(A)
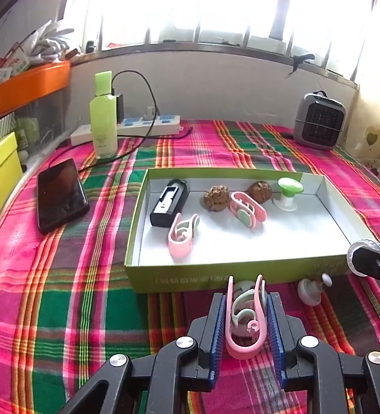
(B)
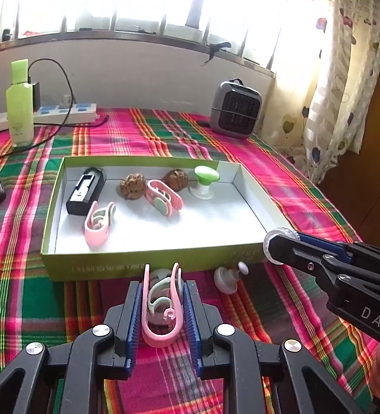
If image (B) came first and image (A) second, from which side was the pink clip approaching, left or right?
Left
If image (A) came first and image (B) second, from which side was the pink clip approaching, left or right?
Right
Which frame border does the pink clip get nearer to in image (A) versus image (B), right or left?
Right
